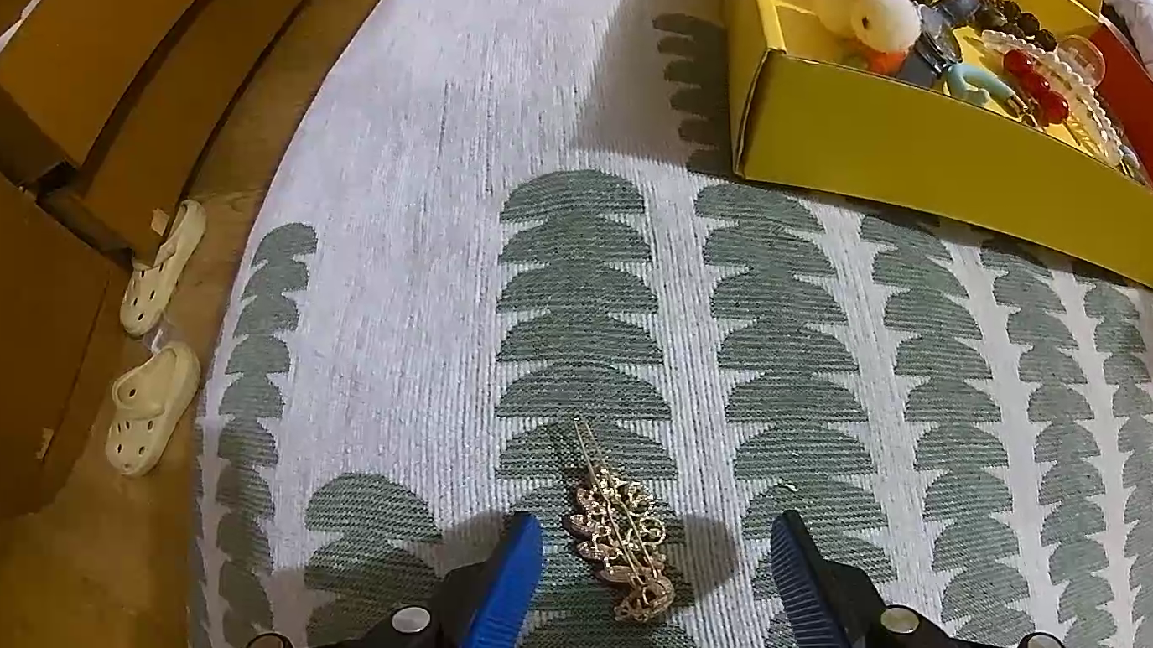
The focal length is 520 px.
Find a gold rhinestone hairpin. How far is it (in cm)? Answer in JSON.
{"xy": [618, 535], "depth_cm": 12.9}
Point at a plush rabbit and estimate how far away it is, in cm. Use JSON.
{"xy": [868, 1], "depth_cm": 15.3}
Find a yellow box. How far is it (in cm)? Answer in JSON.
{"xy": [939, 156], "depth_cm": 14.1}
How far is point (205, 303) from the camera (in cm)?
58.4
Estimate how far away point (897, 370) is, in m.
0.162
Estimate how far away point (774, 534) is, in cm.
12.1
